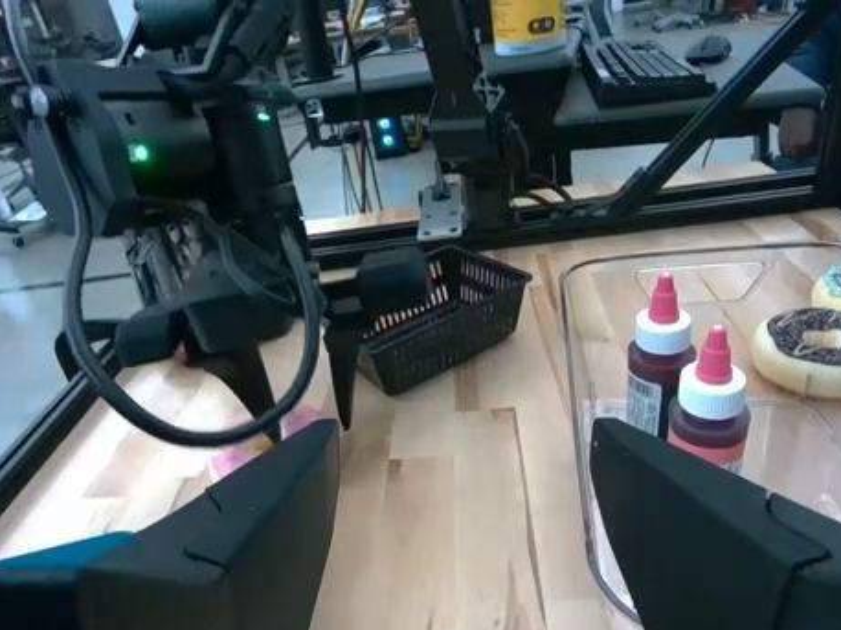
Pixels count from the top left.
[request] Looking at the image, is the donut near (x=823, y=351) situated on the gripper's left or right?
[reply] right
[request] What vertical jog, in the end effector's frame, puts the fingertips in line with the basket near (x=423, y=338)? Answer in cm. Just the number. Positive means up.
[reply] -9.7
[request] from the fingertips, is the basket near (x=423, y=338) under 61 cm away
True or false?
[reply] true
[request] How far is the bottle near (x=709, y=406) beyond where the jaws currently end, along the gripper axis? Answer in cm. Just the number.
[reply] 13.6
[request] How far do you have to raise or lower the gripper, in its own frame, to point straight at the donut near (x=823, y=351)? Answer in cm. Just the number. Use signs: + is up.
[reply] -8.3
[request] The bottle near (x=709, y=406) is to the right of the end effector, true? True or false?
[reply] true
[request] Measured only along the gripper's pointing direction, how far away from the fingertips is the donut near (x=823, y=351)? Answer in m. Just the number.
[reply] 0.256
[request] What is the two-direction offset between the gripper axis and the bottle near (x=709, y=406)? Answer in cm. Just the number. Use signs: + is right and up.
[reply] (11.8, -6.2)
